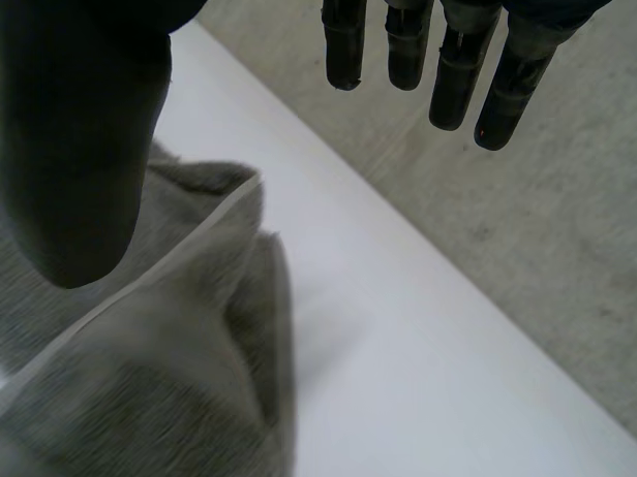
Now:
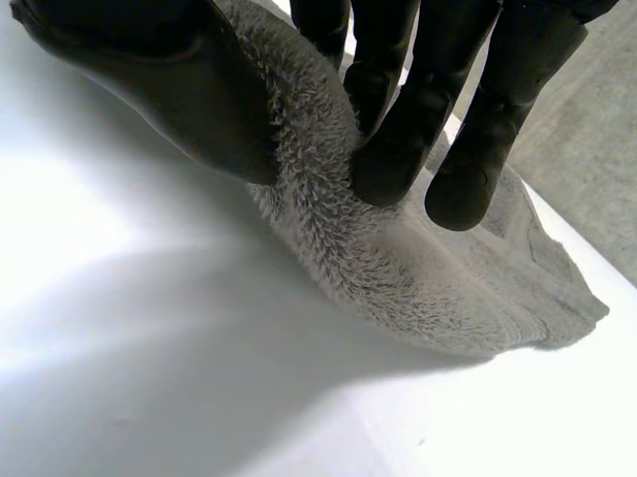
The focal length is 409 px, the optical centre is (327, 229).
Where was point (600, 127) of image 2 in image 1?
[436, 152]
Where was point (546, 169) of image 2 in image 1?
[399, 188]
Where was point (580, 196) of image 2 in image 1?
[427, 210]
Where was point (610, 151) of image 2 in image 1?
[445, 172]
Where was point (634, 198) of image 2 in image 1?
[464, 210]
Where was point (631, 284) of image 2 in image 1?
[468, 279]
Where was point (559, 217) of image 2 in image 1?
[412, 228]
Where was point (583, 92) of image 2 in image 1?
[422, 123]
